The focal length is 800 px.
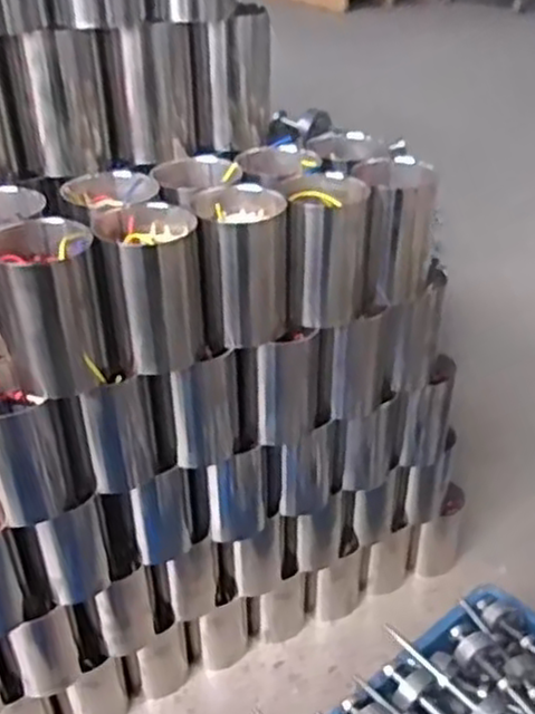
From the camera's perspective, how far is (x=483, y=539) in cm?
124.3

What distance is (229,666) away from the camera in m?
1.09

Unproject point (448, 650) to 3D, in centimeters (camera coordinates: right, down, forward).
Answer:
(21.6, 35.2, 91.1)

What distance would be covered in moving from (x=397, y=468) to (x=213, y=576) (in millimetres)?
295

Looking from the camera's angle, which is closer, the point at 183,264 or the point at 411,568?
the point at 183,264

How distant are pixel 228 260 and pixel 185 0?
0.26 metres

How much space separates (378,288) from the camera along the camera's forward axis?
89.3 centimetres

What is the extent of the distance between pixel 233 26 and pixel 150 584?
2.048 ft

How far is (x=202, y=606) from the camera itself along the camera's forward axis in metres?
1.03

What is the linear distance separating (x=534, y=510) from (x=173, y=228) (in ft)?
2.65

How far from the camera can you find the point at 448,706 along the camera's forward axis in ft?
2.78

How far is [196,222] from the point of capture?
758 millimetres

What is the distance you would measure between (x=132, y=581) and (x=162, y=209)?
0.44 m

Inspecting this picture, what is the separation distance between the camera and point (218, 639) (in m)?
1.07

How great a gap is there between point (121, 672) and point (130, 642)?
7.9 cm

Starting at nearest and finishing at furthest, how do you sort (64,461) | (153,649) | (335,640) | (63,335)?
(63,335)
(64,461)
(153,649)
(335,640)

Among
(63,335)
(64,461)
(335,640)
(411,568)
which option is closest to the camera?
(63,335)

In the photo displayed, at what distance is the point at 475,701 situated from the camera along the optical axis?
840 mm

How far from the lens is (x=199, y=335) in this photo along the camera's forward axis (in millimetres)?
799

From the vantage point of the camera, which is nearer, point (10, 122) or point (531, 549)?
point (10, 122)

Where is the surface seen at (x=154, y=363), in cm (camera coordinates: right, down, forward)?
(-10.9, 0.8, 79.0)

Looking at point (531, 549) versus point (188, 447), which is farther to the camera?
point (531, 549)

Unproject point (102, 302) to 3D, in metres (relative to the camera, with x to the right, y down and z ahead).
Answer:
(-0.146, -0.046, 0.737)
